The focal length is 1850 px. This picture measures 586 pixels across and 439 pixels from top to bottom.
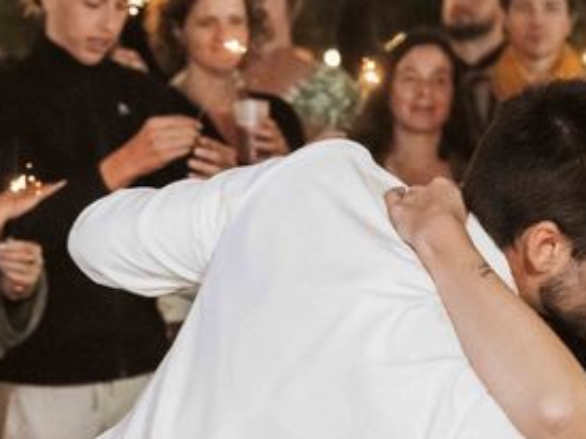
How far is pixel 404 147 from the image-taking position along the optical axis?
4158 mm

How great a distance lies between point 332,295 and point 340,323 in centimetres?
3

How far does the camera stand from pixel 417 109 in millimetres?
4150

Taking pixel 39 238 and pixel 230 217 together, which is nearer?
pixel 230 217

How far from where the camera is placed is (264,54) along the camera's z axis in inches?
184

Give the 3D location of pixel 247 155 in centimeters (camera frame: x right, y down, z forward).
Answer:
(-10, -14, 401)

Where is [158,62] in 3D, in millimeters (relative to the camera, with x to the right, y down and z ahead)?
(-323, -377, 4445)

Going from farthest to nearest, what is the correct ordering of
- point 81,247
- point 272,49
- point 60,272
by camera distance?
point 272,49, point 60,272, point 81,247

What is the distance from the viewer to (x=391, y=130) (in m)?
4.19

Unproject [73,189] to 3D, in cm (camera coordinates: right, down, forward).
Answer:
(-45, -6, 384)

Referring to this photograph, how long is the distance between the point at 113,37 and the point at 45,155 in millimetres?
304

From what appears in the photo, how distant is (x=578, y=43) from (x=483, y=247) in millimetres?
2906

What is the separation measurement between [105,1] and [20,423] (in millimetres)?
912

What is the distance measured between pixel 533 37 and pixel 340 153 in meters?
2.77

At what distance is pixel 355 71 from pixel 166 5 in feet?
2.59

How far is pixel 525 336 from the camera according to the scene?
69.1 inches

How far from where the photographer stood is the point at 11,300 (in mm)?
3749

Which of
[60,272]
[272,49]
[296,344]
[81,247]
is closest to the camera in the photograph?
[296,344]

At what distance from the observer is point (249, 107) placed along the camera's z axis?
13.0 ft

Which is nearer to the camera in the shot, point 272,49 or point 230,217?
point 230,217

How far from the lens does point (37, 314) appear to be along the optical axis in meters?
3.75

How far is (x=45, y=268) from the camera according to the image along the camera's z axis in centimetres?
380

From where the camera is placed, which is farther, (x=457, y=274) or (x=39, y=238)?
(x=39, y=238)
